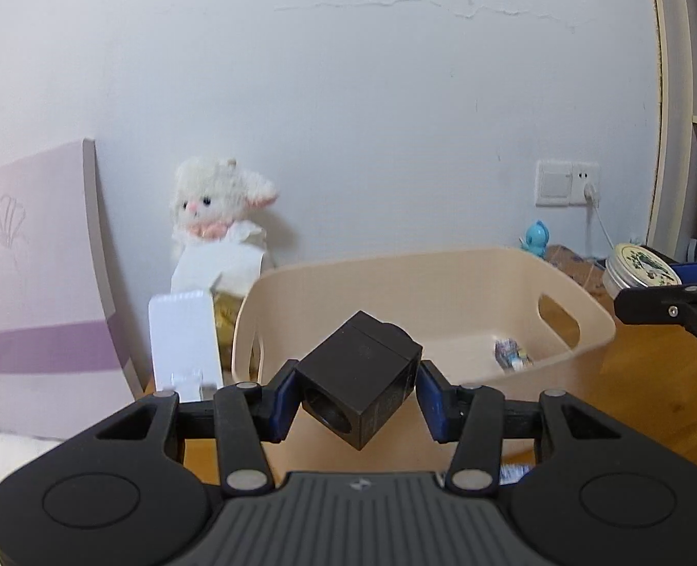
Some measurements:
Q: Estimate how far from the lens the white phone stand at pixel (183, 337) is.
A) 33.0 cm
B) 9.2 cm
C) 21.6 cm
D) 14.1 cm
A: A) 33.0 cm
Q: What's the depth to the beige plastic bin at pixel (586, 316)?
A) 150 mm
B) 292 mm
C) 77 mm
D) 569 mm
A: B) 292 mm
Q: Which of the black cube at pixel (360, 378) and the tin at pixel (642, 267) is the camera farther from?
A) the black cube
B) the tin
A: B) the tin
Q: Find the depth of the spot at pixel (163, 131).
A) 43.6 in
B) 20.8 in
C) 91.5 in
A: B) 20.8 in
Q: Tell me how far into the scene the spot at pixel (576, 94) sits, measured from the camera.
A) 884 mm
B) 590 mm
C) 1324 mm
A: B) 590 mm
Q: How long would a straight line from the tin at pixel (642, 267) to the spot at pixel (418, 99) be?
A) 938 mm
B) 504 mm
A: B) 504 mm
